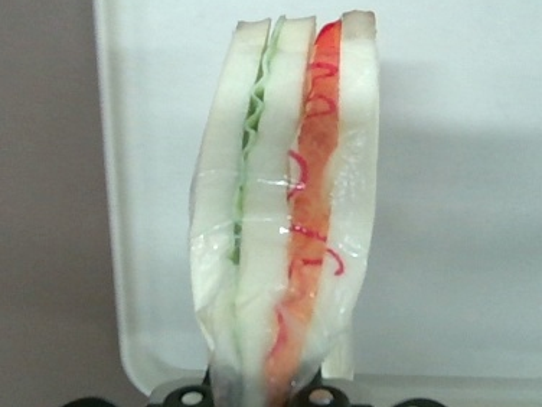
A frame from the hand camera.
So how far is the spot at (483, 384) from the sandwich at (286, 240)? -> 23.9 centimetres
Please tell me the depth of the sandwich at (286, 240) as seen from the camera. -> 14.1 centimetres
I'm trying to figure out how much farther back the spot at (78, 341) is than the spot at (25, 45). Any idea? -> 5.1 centimetres
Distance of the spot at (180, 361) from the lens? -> 33.6 centimetres
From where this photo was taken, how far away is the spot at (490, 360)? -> 31.9 centimetres
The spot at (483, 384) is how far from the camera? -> 32.4 centimetres
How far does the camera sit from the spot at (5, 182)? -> 31.2 centimetres
